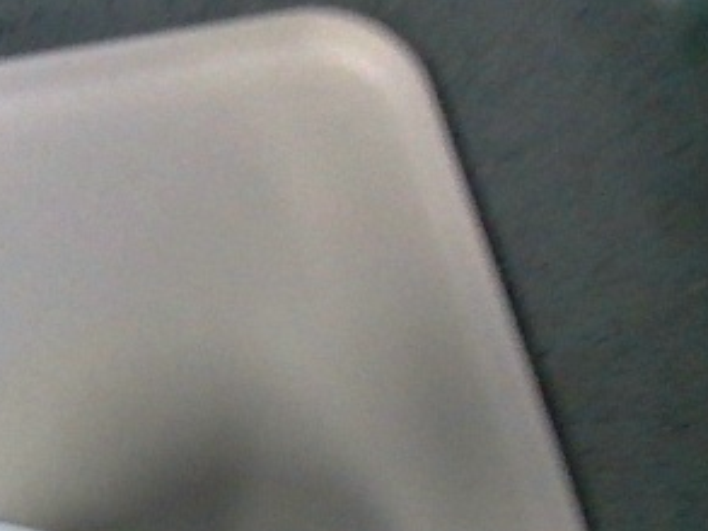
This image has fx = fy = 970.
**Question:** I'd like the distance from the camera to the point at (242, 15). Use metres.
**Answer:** 0.308 m

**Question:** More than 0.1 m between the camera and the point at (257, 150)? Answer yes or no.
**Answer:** yes

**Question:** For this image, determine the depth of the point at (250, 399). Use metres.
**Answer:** 0.262 m

